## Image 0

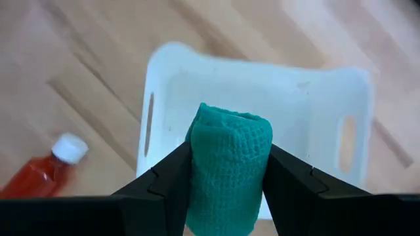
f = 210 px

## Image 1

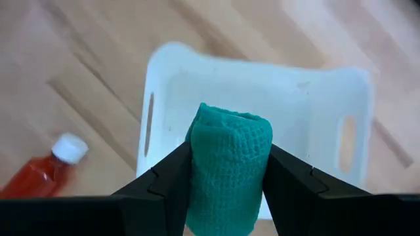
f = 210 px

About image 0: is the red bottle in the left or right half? Left
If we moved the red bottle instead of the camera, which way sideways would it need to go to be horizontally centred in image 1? Right
